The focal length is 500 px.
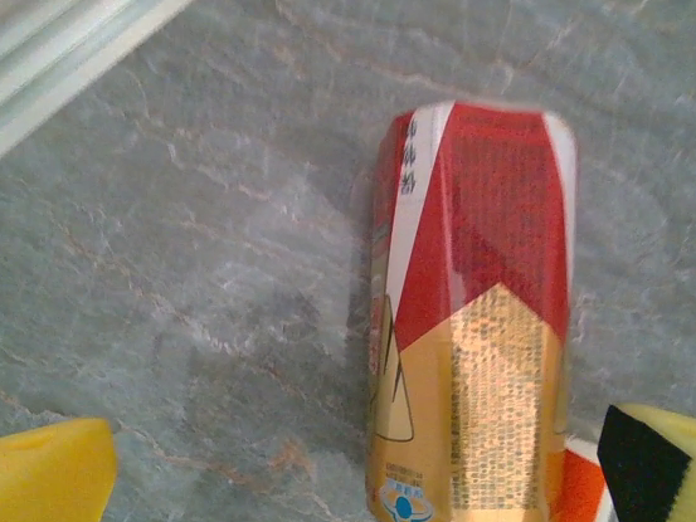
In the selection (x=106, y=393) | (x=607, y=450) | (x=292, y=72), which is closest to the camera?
(x=607, y=450)

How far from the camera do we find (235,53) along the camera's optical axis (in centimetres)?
21.5

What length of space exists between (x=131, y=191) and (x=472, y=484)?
0.551 feet

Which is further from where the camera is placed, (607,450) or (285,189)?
(285,189)

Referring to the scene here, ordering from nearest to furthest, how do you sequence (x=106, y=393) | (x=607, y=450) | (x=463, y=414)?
(x=607, y=450), (x=463, y=414), (x=106, y=393)

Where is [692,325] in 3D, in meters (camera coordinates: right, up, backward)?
(0.160, -0.030, -0.229)

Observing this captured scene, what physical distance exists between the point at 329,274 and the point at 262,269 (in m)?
0.028

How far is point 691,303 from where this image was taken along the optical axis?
0.230m

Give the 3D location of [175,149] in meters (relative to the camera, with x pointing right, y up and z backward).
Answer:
(-0.073, 0.048, -0.208)

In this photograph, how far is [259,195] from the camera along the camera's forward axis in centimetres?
21.0

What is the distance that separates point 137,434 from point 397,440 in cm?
10.6

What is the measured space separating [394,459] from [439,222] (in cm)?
7.6

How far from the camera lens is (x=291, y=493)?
19.9 cm

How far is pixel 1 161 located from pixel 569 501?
250 mm

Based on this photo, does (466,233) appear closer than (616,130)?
Yes

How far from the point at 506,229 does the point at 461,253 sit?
16 mm

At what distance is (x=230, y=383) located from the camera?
201 mm

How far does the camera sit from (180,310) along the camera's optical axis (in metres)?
0.201

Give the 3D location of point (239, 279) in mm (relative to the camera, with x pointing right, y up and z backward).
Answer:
(-45, -8, -206)

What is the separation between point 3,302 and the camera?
0.194 m

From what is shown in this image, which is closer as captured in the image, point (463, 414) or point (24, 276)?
point (463, 414)

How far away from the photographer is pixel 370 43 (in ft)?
0.734

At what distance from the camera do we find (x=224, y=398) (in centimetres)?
20.0
